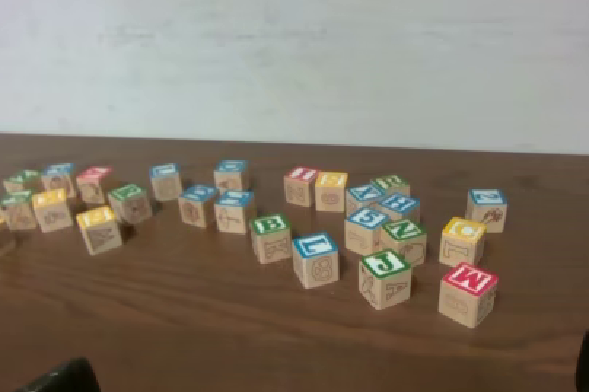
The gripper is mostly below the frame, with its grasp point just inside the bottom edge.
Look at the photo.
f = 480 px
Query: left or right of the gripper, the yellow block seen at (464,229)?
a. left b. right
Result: b
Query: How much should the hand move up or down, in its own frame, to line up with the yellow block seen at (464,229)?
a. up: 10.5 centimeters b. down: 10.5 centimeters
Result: b
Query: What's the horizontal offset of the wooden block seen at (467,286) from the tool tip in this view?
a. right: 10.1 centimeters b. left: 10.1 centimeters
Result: a
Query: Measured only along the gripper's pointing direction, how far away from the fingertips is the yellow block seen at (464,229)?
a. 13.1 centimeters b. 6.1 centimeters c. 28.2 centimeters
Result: c
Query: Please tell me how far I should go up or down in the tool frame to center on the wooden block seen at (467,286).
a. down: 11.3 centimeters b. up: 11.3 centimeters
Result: a
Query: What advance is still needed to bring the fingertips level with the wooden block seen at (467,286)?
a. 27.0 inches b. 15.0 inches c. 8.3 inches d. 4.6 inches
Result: c
